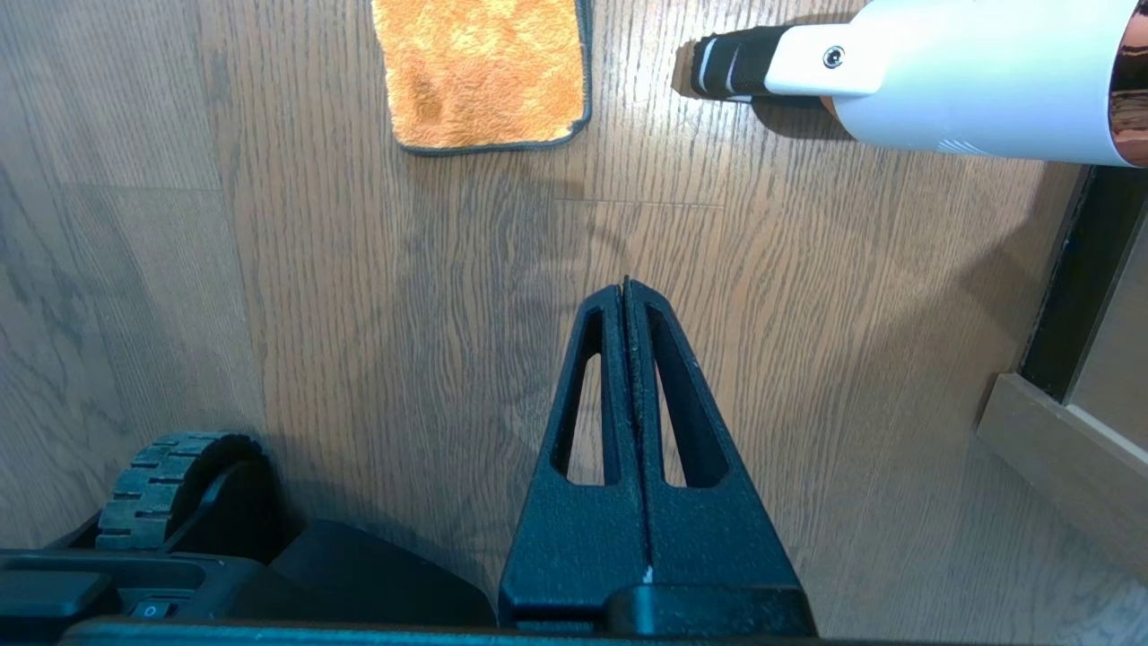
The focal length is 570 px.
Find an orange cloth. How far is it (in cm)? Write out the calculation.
Location: (480, 55)
Edge pixels: (386, 74), (587, 74)
Apparent size = 587 - 386 = 201 px
Physical size: about 13.9 cm
Depth = focal length * physical size / apparent size = 570 * 13.9 / 201 = 39.4 cm
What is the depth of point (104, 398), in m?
0.507
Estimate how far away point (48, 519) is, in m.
0.560
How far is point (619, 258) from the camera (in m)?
0.441
